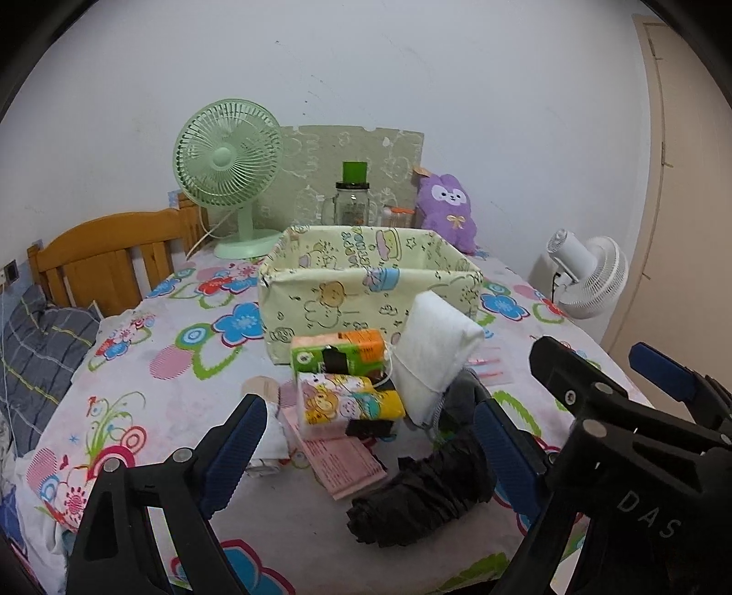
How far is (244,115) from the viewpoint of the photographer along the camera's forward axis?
1.147 feet

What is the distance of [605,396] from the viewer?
2.27 inches

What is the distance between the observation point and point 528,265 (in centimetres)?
82.3

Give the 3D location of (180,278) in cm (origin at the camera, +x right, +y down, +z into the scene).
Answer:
(-34.8, -7.6, 43.0)

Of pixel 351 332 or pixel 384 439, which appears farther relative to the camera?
pixel 351 332

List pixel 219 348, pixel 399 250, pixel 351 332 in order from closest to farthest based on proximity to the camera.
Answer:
pixel 351 332, pixel 219 348, pixel 399 250

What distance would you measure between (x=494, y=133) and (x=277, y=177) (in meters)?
0.593

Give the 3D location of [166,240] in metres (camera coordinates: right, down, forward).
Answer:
(-0.545, -0.215, 0.591)

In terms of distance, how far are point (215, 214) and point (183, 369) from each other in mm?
536

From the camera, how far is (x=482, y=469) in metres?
0.135

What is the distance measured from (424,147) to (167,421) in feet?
2.440

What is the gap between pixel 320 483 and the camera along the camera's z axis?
0.163 m

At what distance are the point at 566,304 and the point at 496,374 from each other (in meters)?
0.635

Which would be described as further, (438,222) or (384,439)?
(438,222)

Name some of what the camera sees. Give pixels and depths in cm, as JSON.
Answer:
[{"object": "pink leaflet", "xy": [343, 462], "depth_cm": 17.0}, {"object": "yellow fabric bin", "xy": [366, 293], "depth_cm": 22.6}, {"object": "white folded cloth", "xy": [435, 347], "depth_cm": 18.8}, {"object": "orange-and-green tissue pack", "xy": [341, 352], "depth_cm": 20.8}, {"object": "cartoon-printed pack", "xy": [349, 398], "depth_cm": 18.6}]

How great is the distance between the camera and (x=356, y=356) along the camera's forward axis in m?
0.212

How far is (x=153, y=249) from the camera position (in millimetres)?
597

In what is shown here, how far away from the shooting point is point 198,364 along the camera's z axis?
0.824 ft
